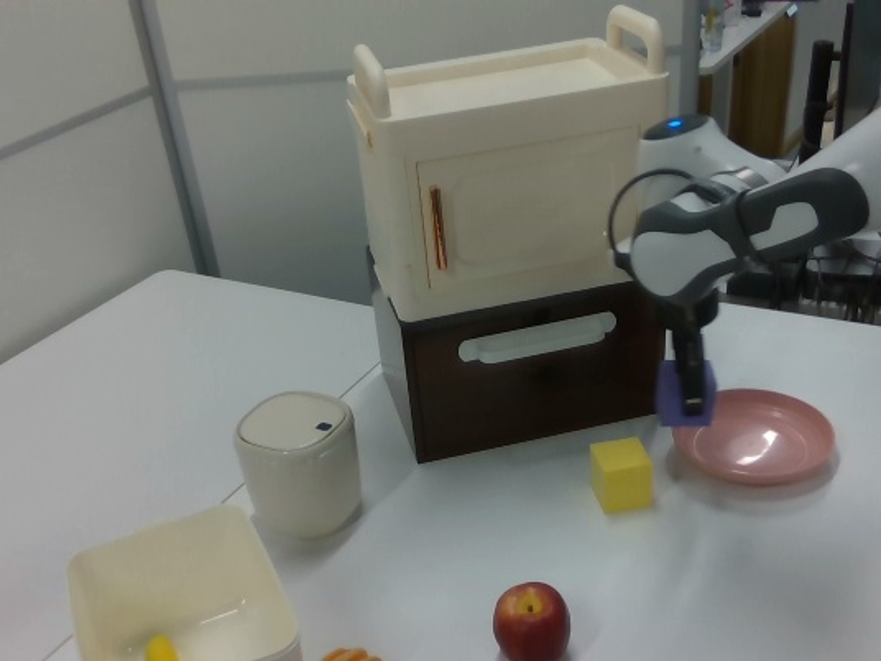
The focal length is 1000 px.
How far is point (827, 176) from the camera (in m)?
0.791
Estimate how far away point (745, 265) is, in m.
0.882
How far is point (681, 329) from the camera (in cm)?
112.3
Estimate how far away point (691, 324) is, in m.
1.116
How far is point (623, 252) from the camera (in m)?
1.132
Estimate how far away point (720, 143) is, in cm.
99.1
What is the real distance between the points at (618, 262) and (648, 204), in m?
0.114
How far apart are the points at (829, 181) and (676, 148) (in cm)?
23.2
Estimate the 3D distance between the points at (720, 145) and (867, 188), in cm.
23.3
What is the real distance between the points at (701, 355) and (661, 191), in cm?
21.7
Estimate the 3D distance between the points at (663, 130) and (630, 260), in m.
0.165
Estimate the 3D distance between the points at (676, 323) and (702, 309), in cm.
3.2
